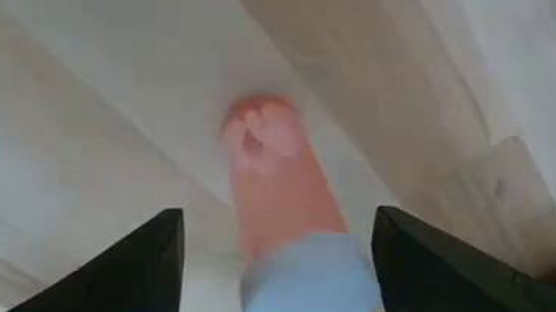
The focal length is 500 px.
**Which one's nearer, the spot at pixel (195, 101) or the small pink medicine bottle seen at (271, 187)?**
The small pink medicine bottle seen at (271, 187) is nearer the lens.

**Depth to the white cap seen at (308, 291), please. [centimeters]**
Roughly 9.2 centimeters from the viewpoint.

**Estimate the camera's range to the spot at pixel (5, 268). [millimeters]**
The camera is 158 millimeters from the spot at pixel (5, 268).

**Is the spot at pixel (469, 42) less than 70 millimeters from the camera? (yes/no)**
no

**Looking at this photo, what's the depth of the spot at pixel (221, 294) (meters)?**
About 0.187 meters.

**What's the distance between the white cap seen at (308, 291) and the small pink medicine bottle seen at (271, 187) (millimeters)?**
Best guess: 29 millimeters.

